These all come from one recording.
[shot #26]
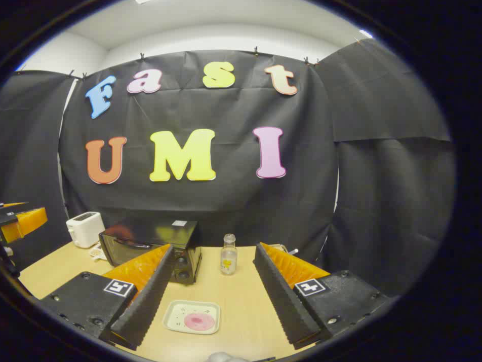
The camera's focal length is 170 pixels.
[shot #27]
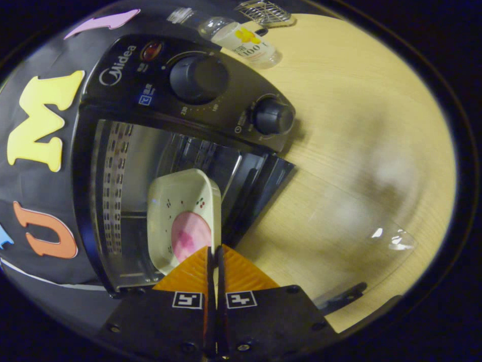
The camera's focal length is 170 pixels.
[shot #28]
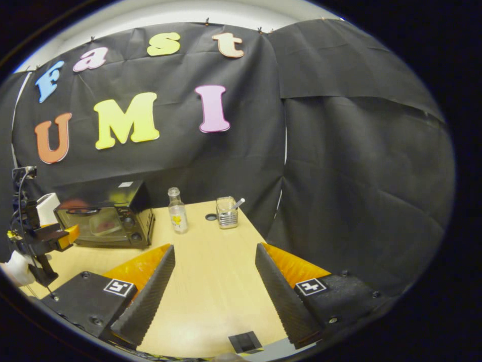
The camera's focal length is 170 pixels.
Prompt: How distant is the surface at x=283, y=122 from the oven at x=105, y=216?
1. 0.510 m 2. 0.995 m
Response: 2.

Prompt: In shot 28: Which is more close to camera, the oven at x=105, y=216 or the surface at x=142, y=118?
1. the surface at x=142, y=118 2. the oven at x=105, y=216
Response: 2.

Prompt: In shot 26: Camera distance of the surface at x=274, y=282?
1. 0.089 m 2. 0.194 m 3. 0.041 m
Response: 1.

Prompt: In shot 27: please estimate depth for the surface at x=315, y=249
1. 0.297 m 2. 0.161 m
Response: 2.

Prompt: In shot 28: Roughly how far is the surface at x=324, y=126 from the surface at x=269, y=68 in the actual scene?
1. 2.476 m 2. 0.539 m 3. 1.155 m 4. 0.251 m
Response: 2.

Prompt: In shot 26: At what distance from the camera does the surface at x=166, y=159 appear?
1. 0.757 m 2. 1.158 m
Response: 1.

